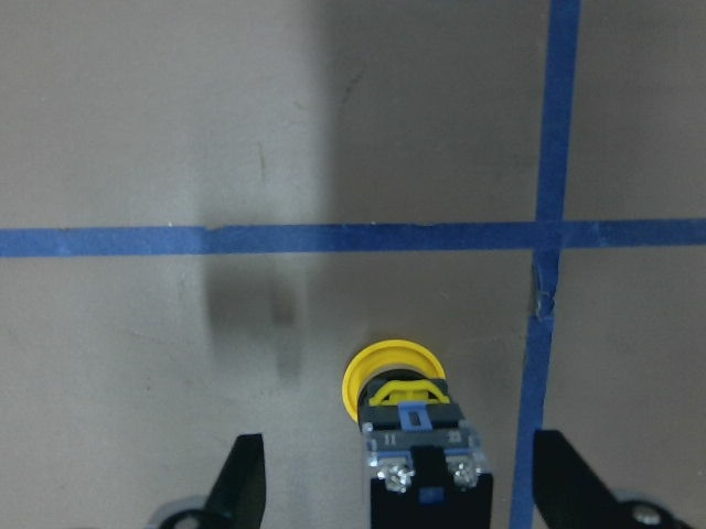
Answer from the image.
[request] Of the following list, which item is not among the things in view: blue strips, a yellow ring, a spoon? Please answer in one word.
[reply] Spoon
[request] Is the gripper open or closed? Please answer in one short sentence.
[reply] The gripper is open.
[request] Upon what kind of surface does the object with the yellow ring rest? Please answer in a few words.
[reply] A flat greyish surface marked with blue tape
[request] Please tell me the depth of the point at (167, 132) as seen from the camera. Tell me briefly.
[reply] I'd say 170 mm.
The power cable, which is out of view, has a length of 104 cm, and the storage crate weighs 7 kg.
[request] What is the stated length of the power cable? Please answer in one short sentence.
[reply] The stated length of the power cable is 104 cm.
